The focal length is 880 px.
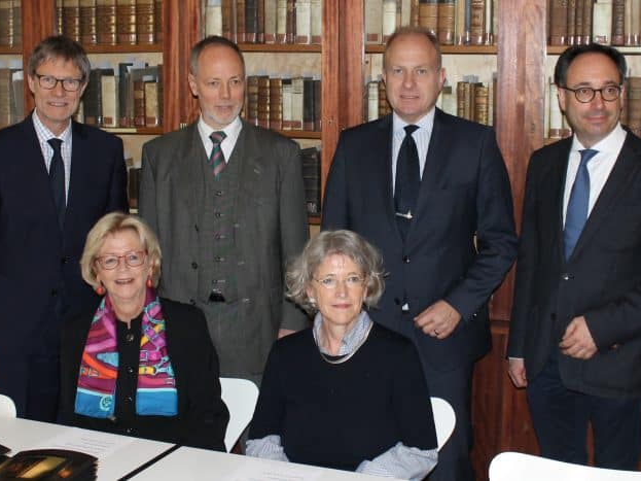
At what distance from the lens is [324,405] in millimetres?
2445

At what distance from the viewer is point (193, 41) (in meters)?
4.00

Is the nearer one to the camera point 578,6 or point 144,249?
point 144,249

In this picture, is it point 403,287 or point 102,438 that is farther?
point 403,287

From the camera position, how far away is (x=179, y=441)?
2.62 meters

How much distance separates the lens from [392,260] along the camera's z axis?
3147mm

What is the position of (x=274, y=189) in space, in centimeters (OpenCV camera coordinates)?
(-17, -19, 328)

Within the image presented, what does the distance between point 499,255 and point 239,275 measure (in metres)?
0.95

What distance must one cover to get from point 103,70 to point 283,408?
2.41 meters

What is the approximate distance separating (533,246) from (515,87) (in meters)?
0.81

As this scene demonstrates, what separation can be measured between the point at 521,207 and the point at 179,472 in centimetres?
211

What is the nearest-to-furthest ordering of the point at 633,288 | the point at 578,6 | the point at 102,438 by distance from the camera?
the point at 102,438
the point at 633,288
the point at 578,6

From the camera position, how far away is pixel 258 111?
4044 millimetres

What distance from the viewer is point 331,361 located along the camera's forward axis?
2.48 metres

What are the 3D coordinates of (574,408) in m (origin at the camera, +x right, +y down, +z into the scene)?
(0.89, 0.59, 3.07)

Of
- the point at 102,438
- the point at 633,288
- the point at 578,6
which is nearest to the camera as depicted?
the point at 102,438

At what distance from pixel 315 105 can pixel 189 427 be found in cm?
179

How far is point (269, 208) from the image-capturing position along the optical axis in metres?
3.27

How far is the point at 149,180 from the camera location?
11.0 feet

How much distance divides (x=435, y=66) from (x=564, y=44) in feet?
2.54

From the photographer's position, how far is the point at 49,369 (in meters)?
3.37

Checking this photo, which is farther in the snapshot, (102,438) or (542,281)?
(542,281)

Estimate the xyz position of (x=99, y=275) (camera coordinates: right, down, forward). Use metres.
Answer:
(-0.72, 0.11, 2.85)
